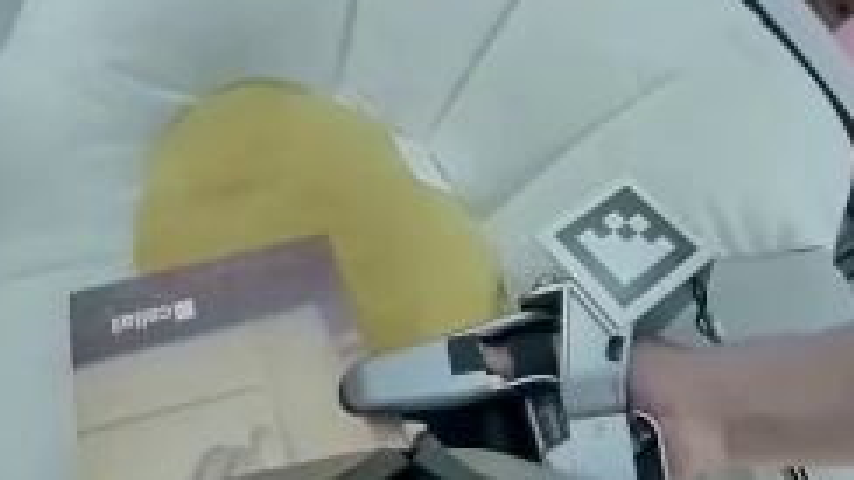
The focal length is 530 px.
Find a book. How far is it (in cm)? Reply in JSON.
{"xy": [211, 373], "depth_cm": 26.1}
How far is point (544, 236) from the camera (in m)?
0.25
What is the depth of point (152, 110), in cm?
43.9
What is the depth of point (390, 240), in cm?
49.4
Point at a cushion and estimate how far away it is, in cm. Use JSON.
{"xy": [271, 176], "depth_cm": 46.2}
